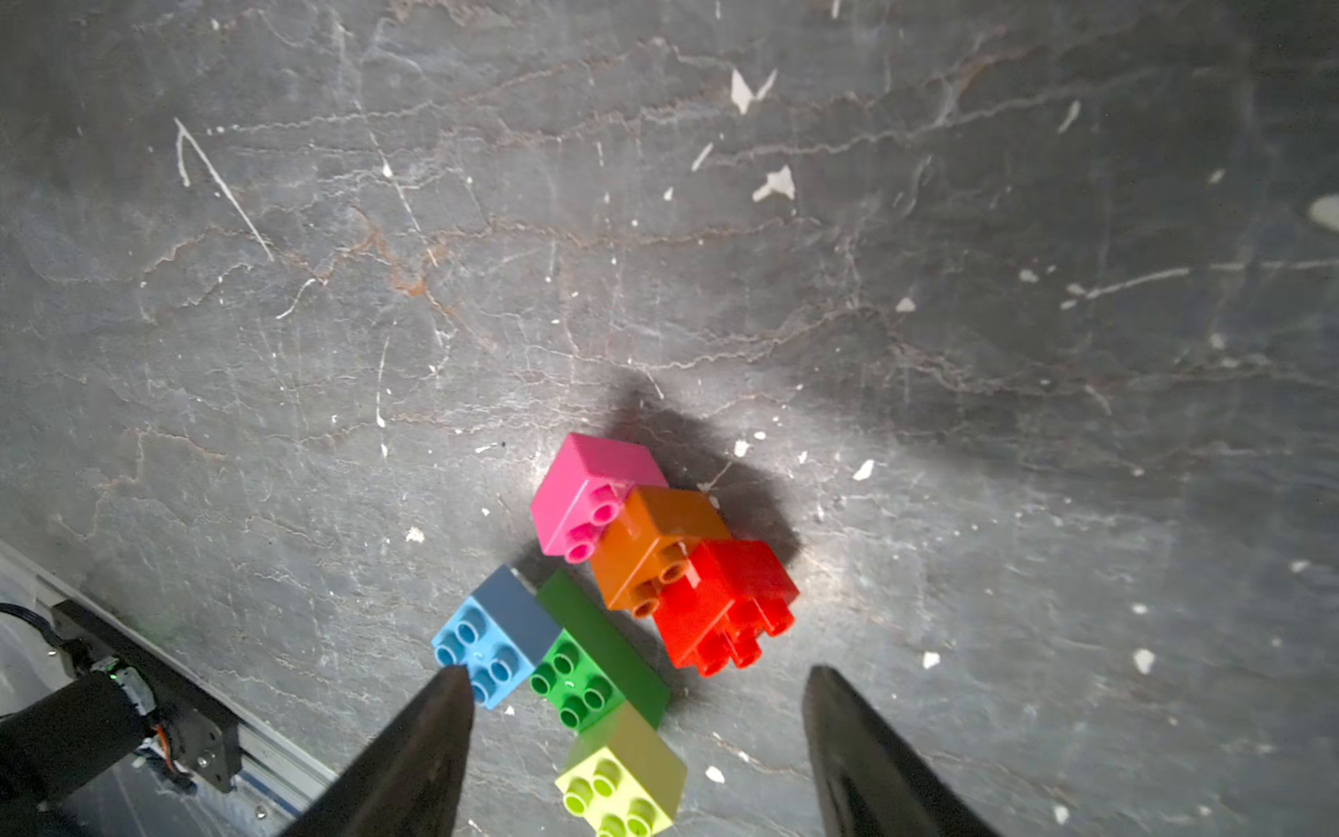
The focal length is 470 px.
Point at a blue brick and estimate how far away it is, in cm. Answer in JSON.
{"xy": [499, 635], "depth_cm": 15.9}
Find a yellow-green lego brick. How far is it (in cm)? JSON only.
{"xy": [621, 782], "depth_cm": 15.5}
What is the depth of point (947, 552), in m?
0.14
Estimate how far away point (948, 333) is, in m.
0.12
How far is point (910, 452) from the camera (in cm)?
13.5
